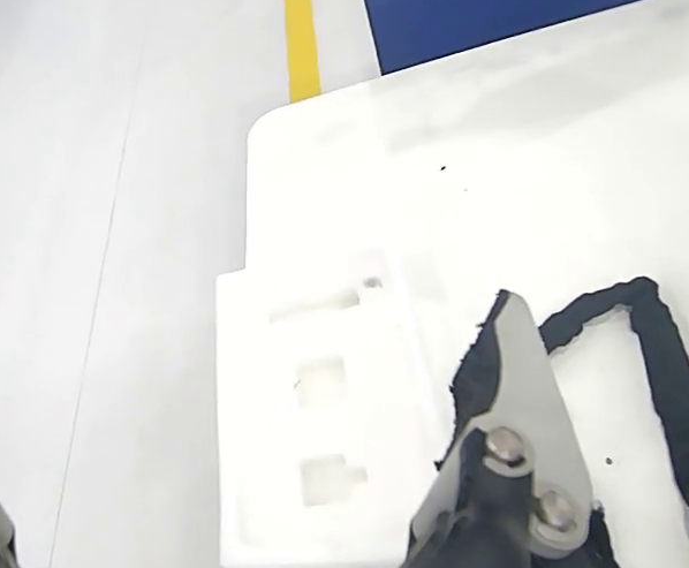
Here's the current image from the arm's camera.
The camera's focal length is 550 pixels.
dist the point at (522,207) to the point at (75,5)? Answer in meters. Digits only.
2.75

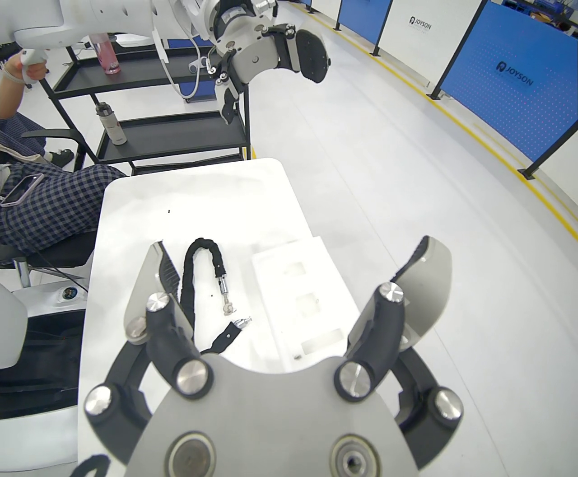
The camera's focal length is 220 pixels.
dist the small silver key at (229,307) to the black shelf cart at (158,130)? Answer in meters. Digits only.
1.13

